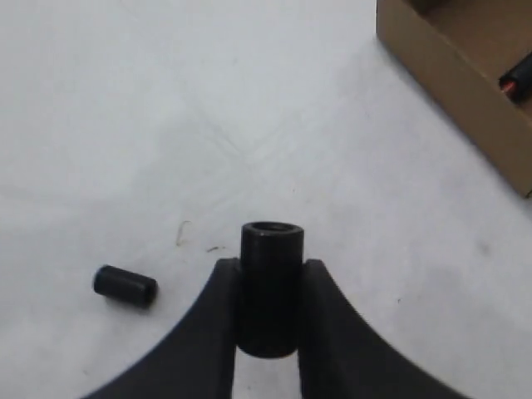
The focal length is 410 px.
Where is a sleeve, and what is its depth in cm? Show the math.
Pixel: (270, 298)
Edges: (265, 358), (273, 222)
Apparent size = sqrt((273 - 265)^2 + (358 - 222)^2) = 136 px
Actual size ≈ 3.8 cm
Depth = focal length * actual size / apparent size = 410 * 3.8 / 136 = 11.5 cm
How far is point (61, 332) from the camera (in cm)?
23.7
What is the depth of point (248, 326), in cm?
10.7
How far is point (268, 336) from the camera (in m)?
0.10
